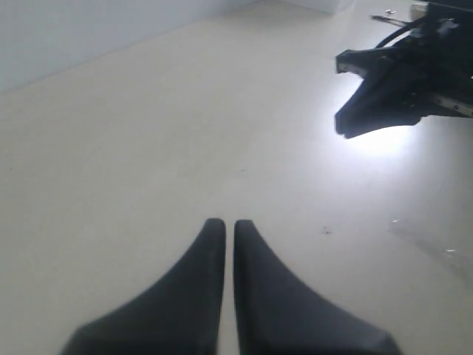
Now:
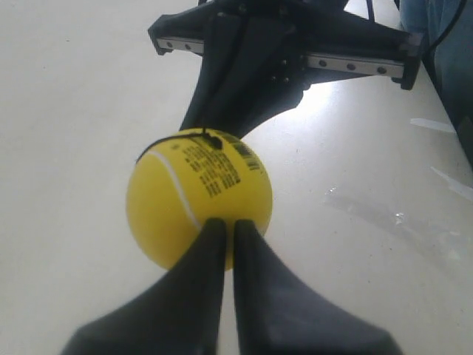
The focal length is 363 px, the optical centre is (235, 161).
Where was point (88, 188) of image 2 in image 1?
[208, 185]
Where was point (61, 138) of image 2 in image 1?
[191, 148]
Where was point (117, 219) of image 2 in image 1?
[227, 209]
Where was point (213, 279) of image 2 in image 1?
on the gripper
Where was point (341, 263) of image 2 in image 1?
[394, 275]
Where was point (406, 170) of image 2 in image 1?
[464, 219]
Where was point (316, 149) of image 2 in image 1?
[386, 188]
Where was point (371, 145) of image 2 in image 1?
[436, 193]
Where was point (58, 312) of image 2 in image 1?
hidden
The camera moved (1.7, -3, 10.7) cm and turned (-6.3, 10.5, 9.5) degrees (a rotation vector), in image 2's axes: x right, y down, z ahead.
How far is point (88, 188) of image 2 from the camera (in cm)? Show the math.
In image 1: (208, 185)
Lens distortion: small
With the camera's turn undone = (208, 185) rotated by (6.3, -10.5, -9.5) degrees = (141, 155)
Disparity in x = 141 − 88 = 53 px
Pixels from centre = 141 − 235 = -94 px
Depth = (focal length × move right − pixels from centre × move ahead) ÷ disparity = (363 × 1.7 − (-94) × 10.7) ÷ 53 = (617.1 − (-1005.8)) ÷ 53 = 1622.9 ÷ 53 = 30.6 cm
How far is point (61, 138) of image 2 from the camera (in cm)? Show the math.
In image 1: (191, 148)
Lens distortion: small
With the camera's turn undone = (191, 148) rotated by (6.3, -10.5, -9.5) degrees = (116, 120)
Disparity in x = 116 − 61 = 55 px
Pixels from centre = 116 − 235 = -119 px
Depth = (focal length × move right − pixels from centre × move ahead) ÷ disparity = (363 × 1.7 − (-119) × 10.7) ÷ 55 = (617.1 − (-1273.3)) ÷ 55 = 1890.4 ÷ 55 = 34.4 cm
